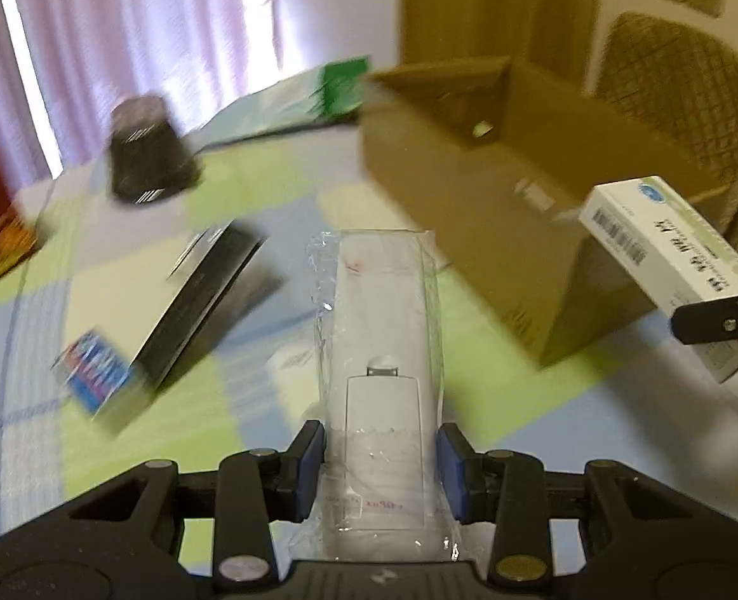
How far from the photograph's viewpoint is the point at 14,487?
272mm

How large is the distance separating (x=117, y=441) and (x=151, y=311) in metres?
0.135

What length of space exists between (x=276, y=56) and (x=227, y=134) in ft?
3.072

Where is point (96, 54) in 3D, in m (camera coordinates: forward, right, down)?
(1.140, -0.844, -0.762)

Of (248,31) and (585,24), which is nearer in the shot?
(585,24)

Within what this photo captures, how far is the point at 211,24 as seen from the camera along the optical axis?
1.243 metres

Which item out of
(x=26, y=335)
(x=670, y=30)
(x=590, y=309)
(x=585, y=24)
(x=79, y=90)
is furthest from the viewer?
(x=79, y=90)

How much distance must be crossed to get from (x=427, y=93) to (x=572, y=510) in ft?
1.692

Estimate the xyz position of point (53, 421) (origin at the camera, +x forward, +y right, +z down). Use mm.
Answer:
(319, -261, 97)

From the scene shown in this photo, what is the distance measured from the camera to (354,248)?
18.5 centimetres

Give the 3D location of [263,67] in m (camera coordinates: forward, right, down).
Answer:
(1.406, -0.350, -0.767)

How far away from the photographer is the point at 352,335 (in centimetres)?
16.0

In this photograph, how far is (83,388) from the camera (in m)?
0.309

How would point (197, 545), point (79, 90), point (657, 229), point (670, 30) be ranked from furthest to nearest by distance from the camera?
point (79, 90) → point (670, 30) → point (197, 545) → point (657, 229)

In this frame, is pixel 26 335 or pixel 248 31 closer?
pixel 26 335

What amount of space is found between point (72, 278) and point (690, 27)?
1.044 metres

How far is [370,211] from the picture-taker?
505mm

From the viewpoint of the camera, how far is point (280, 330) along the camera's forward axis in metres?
0.388

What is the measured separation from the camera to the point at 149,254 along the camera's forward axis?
465 mm

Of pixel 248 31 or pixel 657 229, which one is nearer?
pixel 657 229

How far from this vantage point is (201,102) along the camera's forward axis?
55.40 inches

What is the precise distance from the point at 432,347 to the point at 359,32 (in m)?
0.917

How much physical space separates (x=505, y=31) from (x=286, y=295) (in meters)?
0.728
